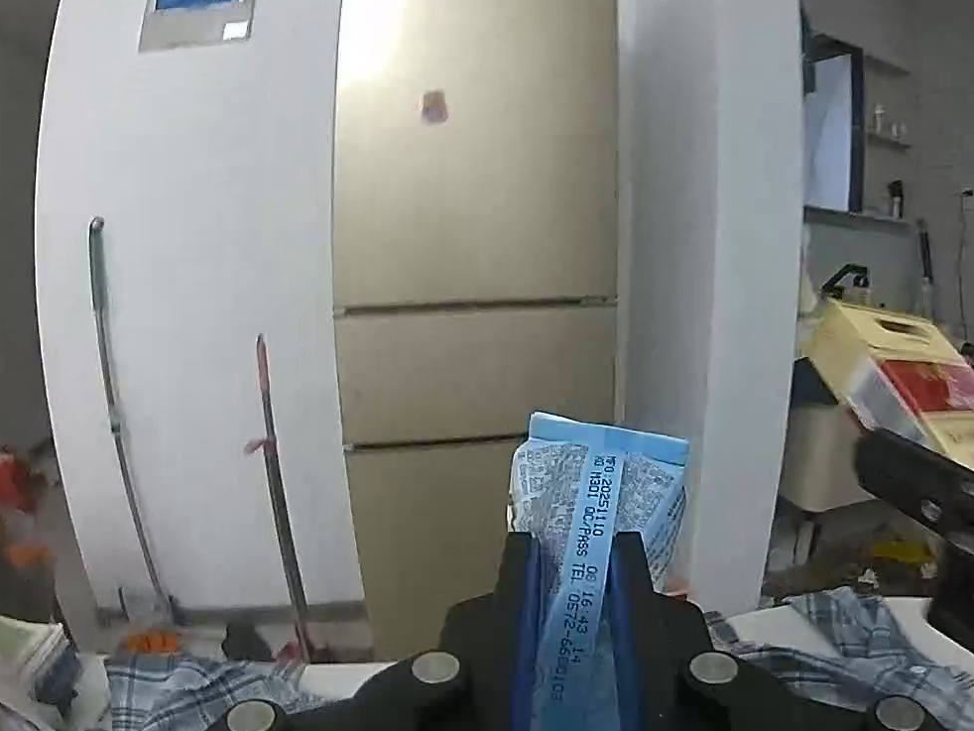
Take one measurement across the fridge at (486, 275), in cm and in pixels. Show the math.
Actual span: about 50.8 cm
Edges: (334, 275), (616, 275)
Apparent span = 616 - 334 = 282 px
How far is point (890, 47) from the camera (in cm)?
175.9
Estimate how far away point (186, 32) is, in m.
1.136
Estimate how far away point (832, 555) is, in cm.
203.9
